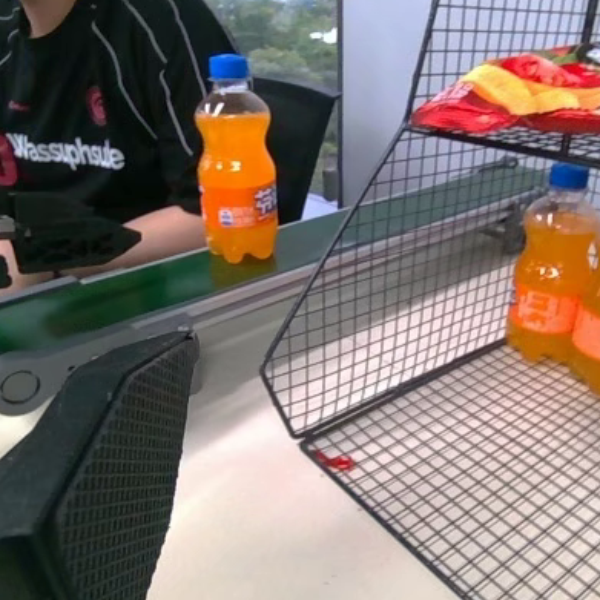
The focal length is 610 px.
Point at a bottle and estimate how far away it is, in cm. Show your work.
Position in the image: (238, 189)
Endpoints: (230, 56), (241, 260)
Apparent size = sqrt((241 - 230)^2 + (260 - 56)^2) = 204 px
Real size ≈ 15.8 cm
Depth = focal length * real size / apparent size = 610 * 15.8 / 204 = 47.2 cm
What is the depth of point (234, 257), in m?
0.504
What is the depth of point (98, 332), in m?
0.398
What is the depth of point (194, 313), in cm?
44.0
